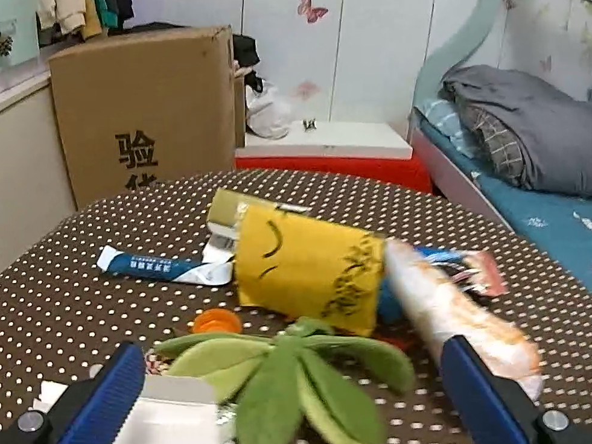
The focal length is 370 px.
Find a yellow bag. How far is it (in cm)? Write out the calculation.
Location: (305, 270)
Edge pixels: (235, 248), (381, 287)
Apparent size = √((381 − 235)² + (287 − 248)²) = 151 px
Actual size ≈ 9.2 cm
Distance from the camera = focal length × actual size ÷ apparent size = 370 × 9.2 ÷ 151 = 22.5 cm
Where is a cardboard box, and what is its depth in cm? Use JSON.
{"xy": [148, 107], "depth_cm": 79.5}
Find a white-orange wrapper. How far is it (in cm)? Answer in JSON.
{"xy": [462, 311], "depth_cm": 19.2}
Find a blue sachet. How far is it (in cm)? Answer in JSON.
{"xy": [155, 265], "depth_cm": 26.3}
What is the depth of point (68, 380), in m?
0.189
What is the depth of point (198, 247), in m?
0.306
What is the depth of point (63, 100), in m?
0.747
